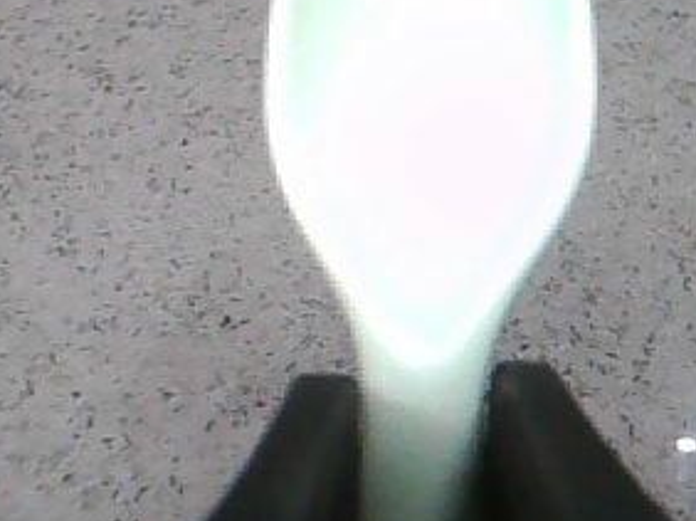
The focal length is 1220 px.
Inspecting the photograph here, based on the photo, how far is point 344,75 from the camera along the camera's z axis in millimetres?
131

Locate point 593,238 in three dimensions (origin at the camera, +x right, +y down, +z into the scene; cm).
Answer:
(6.4, -0.6, 31.8)

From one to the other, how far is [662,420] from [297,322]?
9.3 cm

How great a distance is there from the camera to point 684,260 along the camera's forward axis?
1.033ft

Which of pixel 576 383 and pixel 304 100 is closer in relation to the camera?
pixel 304 100

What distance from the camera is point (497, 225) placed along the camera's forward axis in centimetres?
12.5

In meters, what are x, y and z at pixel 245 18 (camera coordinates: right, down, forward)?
(-0.029, -0.069, 0.349)

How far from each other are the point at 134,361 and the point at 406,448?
0.203 m

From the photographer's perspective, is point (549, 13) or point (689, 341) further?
point (689, 341)

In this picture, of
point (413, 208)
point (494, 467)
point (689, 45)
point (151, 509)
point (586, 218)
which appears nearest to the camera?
point (494, 467)

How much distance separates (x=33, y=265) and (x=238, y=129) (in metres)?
0.064

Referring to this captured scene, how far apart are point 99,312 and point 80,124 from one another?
55mm

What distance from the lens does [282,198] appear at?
325mm

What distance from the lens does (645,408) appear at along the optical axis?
0.299m

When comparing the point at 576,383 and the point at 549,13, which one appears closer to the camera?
the point at 549,13

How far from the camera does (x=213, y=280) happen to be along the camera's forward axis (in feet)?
1.035

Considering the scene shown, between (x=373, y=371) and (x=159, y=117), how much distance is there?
0.222 meters

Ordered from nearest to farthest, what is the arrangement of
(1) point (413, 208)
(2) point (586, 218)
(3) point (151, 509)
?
(1) point (413, 208)
(3) point (151, 509)
(2) point (586, 218)

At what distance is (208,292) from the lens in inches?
12.37

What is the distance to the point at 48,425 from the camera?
0.989 ft

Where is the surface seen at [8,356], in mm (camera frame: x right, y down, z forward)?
(-82, 23, 309)

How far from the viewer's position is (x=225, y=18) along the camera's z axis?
34.9 cm

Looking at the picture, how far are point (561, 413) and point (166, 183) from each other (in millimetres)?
232
